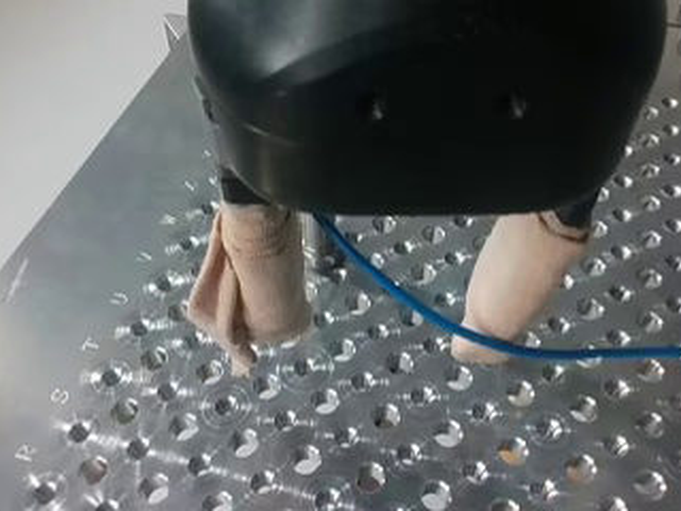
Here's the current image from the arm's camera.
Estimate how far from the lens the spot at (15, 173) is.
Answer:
It's about 281 mm away.
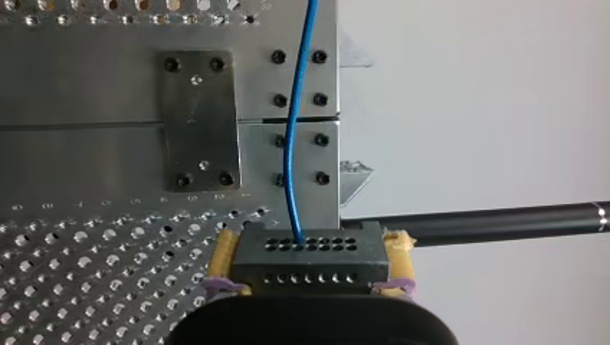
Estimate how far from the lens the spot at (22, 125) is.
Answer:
It's about 295 mm away.
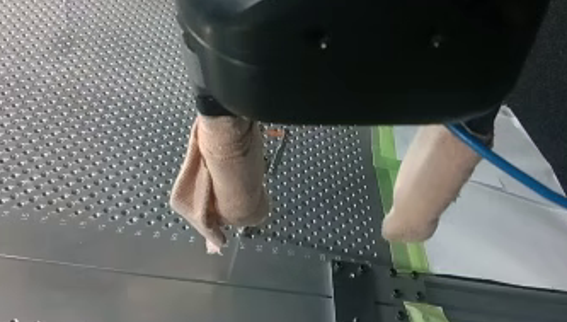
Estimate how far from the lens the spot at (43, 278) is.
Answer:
It's about 531 mm away.
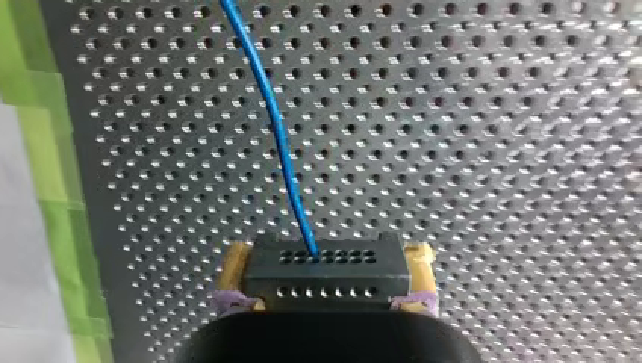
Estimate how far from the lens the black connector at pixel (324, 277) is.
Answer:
It's about 113 mm away.
